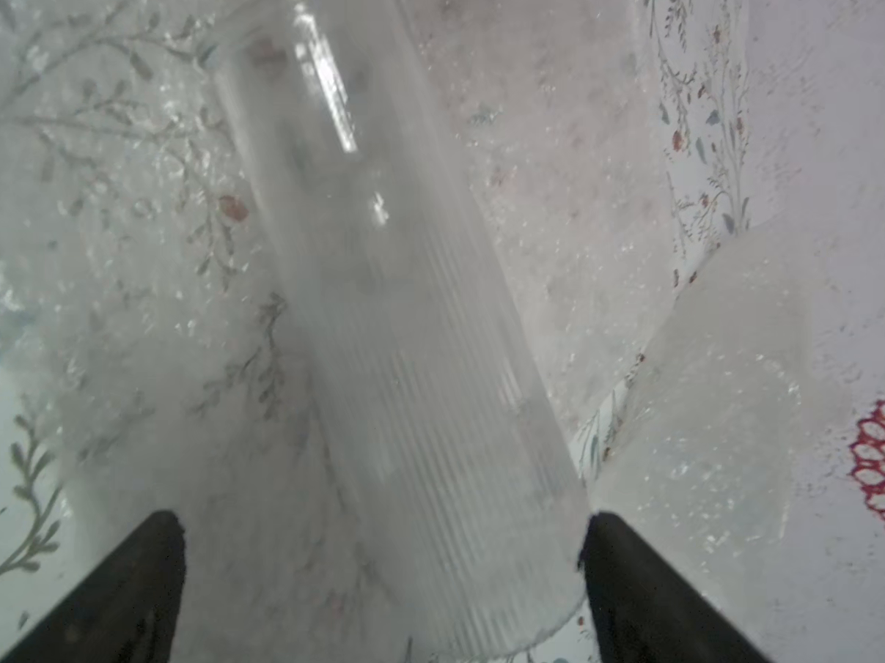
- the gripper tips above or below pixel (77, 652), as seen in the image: above
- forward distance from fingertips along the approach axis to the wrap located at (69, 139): 87 millimetres
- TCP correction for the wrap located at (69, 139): left: 98 millimetres, up: 53 millimetres
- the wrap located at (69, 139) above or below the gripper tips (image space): above
